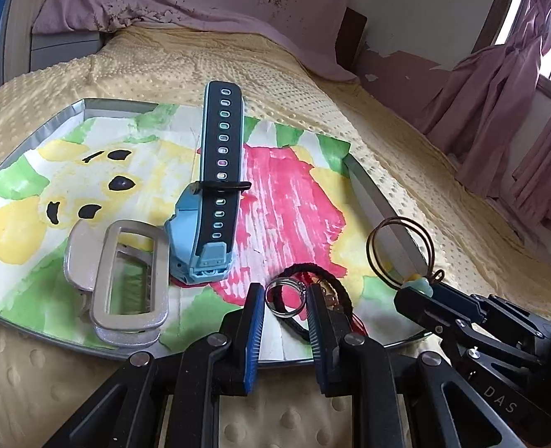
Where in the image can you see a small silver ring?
[286, 313]

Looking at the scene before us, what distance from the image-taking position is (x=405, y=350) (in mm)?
150

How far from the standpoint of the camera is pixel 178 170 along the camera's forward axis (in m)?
0.216

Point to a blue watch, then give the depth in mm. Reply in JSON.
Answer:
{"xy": [214, 193], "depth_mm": 110}

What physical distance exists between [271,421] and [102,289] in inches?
3.88

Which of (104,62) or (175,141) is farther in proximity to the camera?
(104,62)

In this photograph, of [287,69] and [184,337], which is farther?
[287,69]

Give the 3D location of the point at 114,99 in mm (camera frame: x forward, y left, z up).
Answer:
(219, 181, 138)

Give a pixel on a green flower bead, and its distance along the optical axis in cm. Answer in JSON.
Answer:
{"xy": [417, 283], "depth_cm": 13.5}

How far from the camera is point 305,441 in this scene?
91mm

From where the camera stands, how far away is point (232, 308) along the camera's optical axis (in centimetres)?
14.0

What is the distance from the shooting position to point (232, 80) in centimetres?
51.8

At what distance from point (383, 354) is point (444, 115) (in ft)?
3.412

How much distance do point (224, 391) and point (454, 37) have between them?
4.611ft

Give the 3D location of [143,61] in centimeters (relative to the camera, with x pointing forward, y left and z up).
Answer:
(49.7, 34.4, 41.6)

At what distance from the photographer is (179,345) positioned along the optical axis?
113mm

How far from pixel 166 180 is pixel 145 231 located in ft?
0.298

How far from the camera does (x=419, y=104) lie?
97.5 centimetres

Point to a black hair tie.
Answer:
(329, 281)

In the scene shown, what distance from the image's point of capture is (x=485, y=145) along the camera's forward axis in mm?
604

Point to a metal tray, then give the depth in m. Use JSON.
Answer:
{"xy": [384, 207], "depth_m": 0.246}

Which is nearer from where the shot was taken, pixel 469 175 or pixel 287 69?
pixel 469 175
